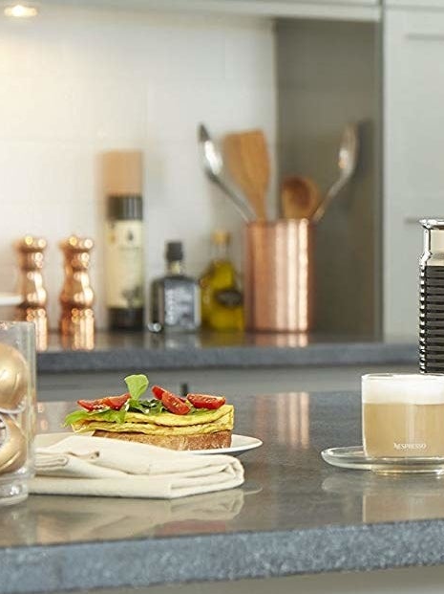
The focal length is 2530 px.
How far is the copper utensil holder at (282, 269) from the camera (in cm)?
435.1
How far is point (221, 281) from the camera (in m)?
4.460
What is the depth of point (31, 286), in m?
4.245
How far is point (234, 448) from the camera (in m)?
2.125
